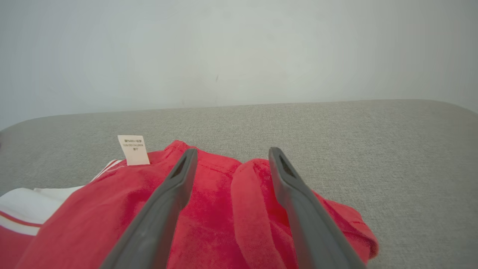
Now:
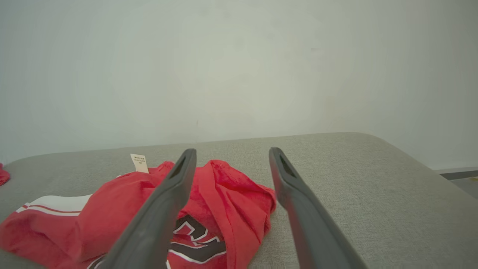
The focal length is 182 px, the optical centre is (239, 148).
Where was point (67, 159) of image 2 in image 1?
[60, 127]
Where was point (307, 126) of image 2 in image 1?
[364, 87]
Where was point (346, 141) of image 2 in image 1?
[437, 115]
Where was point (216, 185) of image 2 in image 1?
[272, 225]
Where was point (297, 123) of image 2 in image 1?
[350, 83]
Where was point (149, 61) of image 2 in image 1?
out of view
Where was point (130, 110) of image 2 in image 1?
[134, 61]
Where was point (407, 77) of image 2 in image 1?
out of view
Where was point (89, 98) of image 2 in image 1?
[85, 47]
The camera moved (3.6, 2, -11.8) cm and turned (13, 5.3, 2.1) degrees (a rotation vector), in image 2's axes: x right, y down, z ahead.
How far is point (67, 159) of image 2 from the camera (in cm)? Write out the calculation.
Same point in image 1: (60, 127)
Lens distortion: too large to triangulate
Depth ≈ 43.8 cm
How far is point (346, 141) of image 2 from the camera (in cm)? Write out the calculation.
Same point in image 1: (437, 115)
Lens distortion: too large to triangulate
Depth ≈ 42.9 cm
